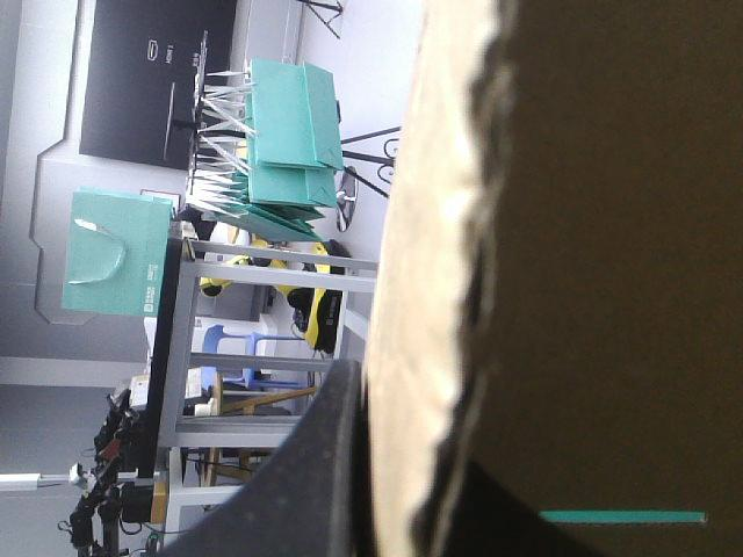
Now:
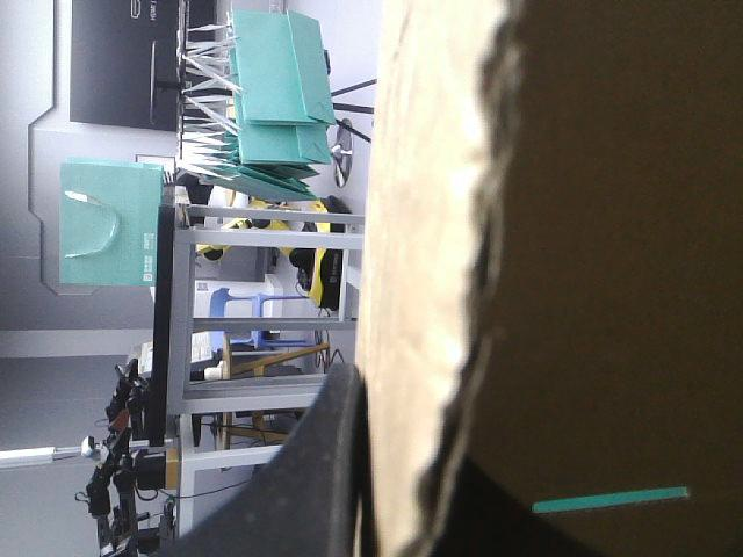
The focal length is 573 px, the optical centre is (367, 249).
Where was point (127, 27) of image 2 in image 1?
[142, 68]
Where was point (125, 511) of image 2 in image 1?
[108, 543]
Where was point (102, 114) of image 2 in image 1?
[112, 149]
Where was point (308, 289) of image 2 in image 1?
[304, 330]
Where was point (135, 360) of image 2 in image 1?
[128, 390]
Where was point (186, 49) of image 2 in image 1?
[204, 92]
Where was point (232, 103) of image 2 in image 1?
[245, 145]
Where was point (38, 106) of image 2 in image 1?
[48, 138]
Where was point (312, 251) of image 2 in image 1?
[311, 291]
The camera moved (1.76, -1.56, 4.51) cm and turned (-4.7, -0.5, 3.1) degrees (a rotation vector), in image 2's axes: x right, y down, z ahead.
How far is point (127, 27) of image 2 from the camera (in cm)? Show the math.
In image 1: (142, 68)
Lens distortion: small
Corrected for the turn = (142, 68) rotated by (4.7, 0.5, -3.1) degrees = (130, 28)
Disparity in x = 130 − 127 = 3 px, too small to triangulate
Estimated depth ≈ 433.8 cm
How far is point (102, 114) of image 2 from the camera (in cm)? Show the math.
In image 1: (112, 149)
Lens distortion: small
Corrected for the turn = (112, 149) rotated by (4.7, 0.5, -3.1) degrees = (107, 114)
Disparity in x = 107 − 102 = 5 px, too small to triangulate
Estimated depth ≈ 440.7 cm
